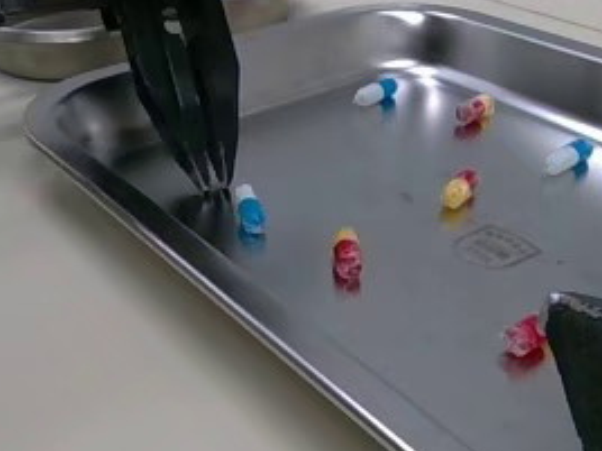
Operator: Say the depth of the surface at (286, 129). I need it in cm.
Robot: 35.6 cm.
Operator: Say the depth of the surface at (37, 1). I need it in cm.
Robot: 44.9 cm.
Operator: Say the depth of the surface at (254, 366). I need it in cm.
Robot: 23.0 cm.
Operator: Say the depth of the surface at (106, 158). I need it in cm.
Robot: 32.2 cm.
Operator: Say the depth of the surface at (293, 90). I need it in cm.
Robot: 37.9 cm.
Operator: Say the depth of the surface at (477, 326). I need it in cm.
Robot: 25.2 cm.
